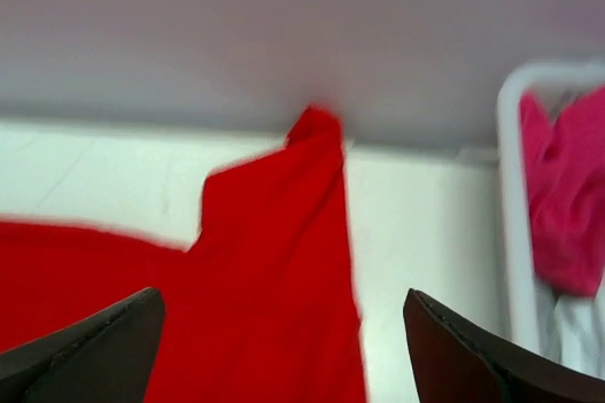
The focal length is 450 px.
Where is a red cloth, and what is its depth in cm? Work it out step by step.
Pixel: (589, 190)
Opposite edges: (594, 91), (604, 267)
Span in the image = sqrt((604 - 594)^2 + (267 - 91)^2) = 176 px
Actual span ≈ 11.5 cm
Depth = focal length * actual span / span in the image = 450 * 11.5 / 176 = 29.4 cm
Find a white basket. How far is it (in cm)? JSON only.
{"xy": [558, 80], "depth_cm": 29.8}
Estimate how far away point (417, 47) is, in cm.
29.8
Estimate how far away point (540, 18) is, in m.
0.270
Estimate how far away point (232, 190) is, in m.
0.377
